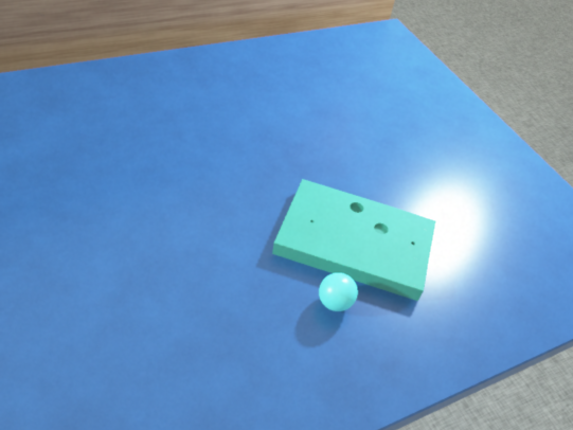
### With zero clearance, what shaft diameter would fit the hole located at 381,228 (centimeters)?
1.8 cm.

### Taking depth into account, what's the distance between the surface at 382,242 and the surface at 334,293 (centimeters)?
11.5 cm.

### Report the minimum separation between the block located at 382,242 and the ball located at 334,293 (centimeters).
1.8 cm.

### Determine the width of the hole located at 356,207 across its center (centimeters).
1.8 cm.

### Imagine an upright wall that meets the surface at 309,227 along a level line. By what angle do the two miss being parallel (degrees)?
89°.

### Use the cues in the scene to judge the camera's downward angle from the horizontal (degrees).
47°.

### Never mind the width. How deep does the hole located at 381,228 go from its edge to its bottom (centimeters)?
0.6 cm.

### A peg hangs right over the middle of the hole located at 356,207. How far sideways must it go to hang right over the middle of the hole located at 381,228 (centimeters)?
4.4 cm.

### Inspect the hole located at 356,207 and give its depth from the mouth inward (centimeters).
0.9 cm.

